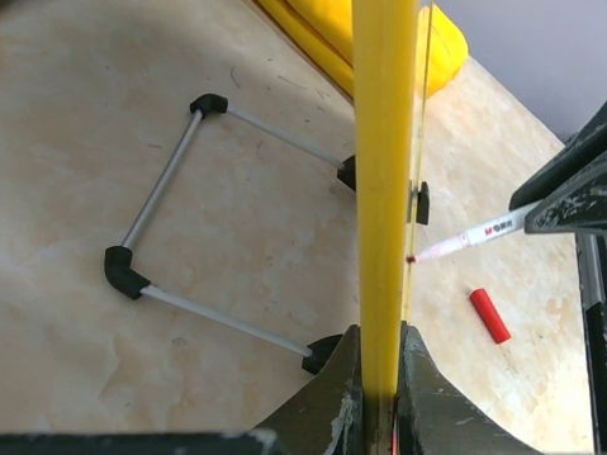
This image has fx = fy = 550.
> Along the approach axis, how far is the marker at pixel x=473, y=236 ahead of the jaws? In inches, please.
Around 4.4 in
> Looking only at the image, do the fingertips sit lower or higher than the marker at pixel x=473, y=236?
Lower
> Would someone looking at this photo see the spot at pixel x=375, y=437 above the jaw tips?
No
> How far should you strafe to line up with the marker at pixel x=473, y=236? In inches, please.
Right by 1.8 in
